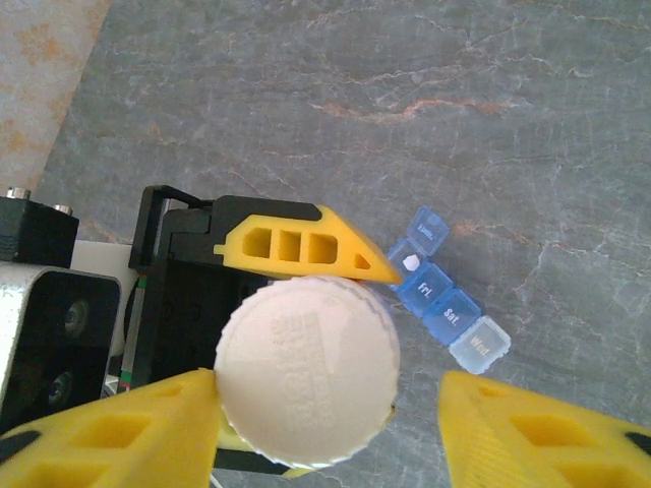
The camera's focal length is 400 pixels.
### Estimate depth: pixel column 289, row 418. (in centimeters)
8.4 centimetres.

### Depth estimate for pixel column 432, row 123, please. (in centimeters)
33.7 centimetres.

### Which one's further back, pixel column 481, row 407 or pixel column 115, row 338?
Pixel column 115, row 338.

